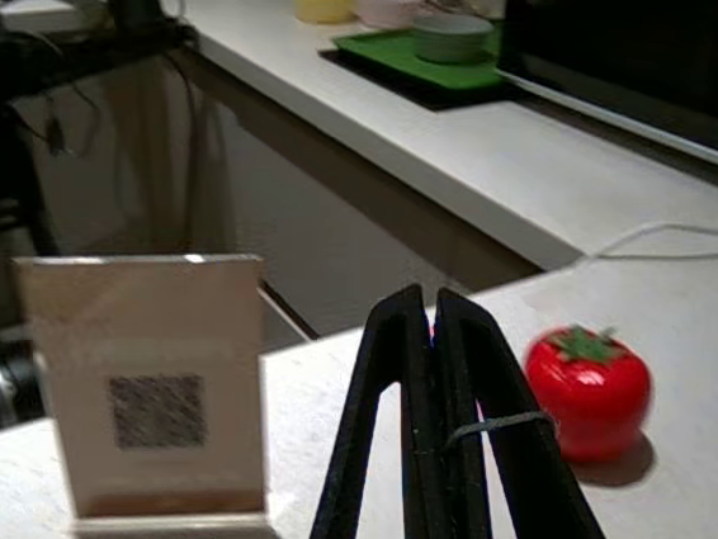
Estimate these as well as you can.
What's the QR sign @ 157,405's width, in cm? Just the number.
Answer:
4.2
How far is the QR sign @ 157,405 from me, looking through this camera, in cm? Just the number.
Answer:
38.9
